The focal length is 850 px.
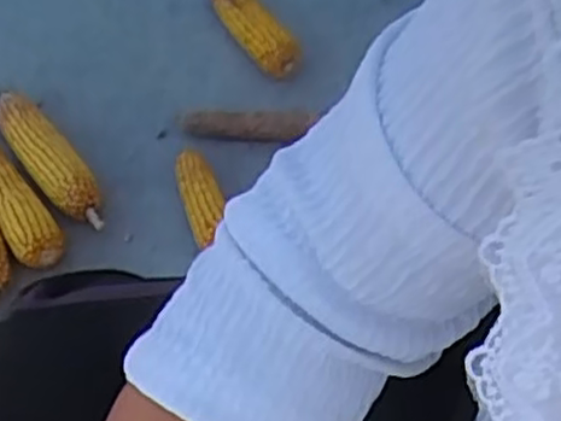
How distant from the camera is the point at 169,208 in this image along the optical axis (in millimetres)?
871

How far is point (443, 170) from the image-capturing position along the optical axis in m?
0.272

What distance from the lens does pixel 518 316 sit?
0.773 feet

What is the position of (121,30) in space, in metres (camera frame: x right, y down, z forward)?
(-0.165, -0.184, 0.906)

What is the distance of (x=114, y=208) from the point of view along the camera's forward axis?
0.868m

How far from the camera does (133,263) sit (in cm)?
84.6

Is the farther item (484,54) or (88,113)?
(88,113)

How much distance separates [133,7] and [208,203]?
26.1cm

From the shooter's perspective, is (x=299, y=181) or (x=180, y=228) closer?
(x=299, y=181)

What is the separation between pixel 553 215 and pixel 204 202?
2.058ft

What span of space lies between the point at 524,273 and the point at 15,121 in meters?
0.739

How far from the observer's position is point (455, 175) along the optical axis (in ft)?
0.884

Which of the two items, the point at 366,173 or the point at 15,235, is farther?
the point at 15,235

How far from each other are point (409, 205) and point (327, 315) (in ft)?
0.206

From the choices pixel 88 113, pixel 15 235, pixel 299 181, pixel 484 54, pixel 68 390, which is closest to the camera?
pixel 484 54

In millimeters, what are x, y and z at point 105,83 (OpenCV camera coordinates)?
(-185, -132, 914)

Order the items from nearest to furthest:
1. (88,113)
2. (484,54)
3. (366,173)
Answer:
1. (484,54)
2. (366,173)
3. (88,113)

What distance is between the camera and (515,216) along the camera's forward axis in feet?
0.776

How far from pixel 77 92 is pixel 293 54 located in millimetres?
236

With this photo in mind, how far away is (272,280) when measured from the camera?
326 mm

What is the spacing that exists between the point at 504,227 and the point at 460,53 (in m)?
0.056

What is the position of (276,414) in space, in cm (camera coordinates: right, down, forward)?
(-0.1, 7.9, 32.2)

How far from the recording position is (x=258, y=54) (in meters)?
0.905
